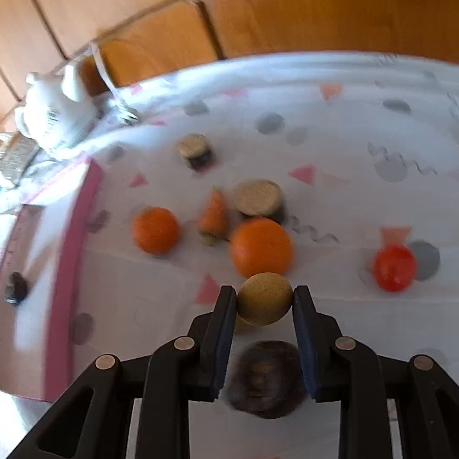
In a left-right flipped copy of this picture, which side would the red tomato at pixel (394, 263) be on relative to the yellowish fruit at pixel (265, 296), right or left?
Left.

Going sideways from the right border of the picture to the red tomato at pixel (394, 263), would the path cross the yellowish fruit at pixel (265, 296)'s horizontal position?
No.

